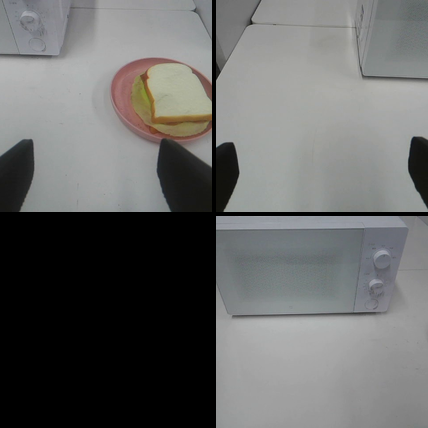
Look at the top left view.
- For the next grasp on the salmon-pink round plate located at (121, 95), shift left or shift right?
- Right, I think.
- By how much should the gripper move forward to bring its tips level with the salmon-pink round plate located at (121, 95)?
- It's 12.6 in.
